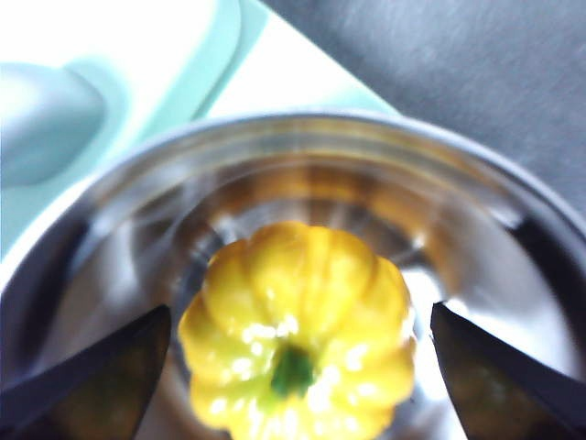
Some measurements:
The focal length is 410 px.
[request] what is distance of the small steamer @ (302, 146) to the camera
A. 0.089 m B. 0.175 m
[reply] A.
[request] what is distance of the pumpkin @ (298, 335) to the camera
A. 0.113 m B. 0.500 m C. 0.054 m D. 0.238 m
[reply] A.
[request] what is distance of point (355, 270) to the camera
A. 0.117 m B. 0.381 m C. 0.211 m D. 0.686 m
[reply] A.
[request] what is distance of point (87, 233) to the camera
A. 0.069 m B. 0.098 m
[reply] B.
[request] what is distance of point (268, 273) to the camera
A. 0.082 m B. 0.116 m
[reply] B.
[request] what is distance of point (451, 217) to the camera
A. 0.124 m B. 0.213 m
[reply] A.
